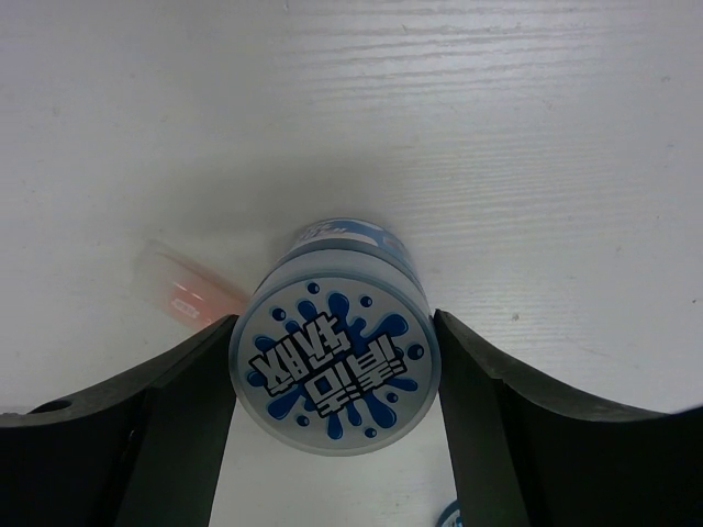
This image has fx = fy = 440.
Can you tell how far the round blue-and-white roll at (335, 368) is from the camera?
5.1 inches.
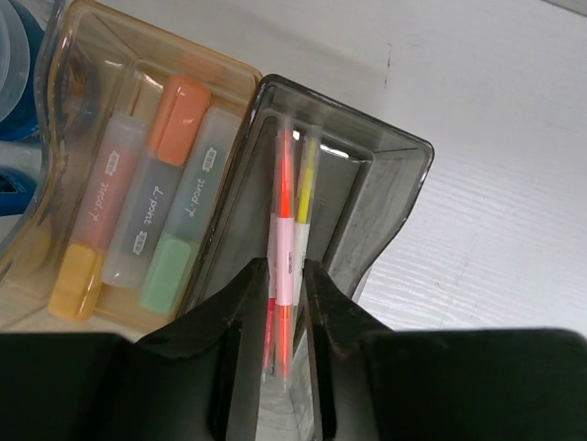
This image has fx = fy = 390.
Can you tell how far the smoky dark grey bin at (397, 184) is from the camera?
7.3 inches.
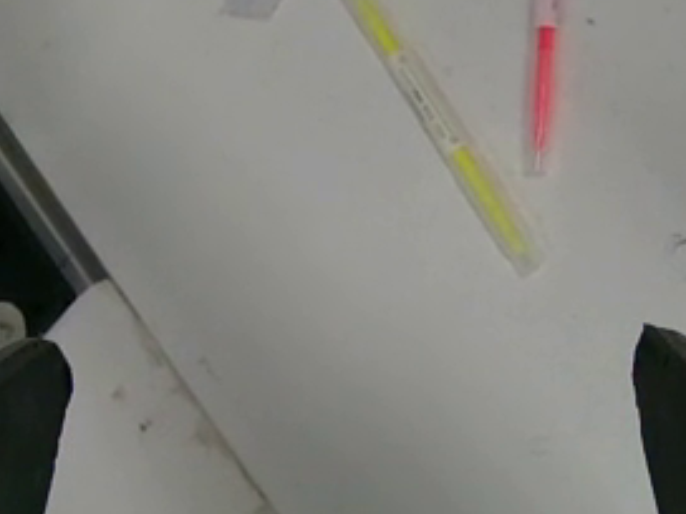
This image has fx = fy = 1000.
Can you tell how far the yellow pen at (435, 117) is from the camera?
14.9 inches.
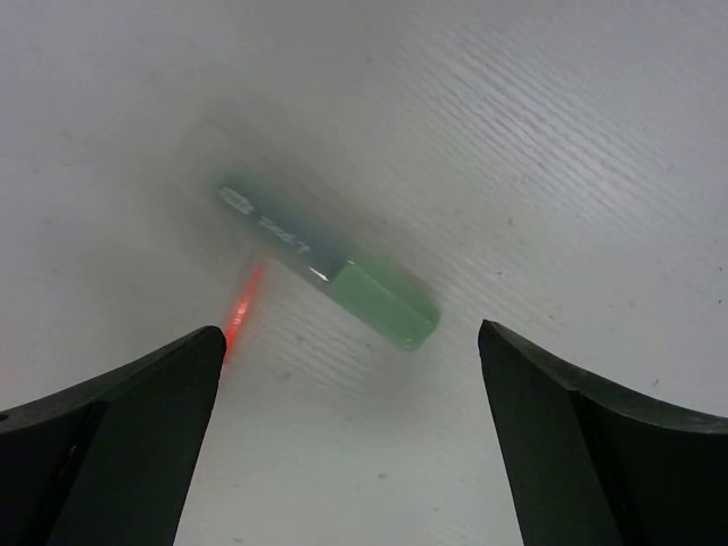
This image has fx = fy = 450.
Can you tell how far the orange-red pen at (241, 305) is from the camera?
7.6 inches.
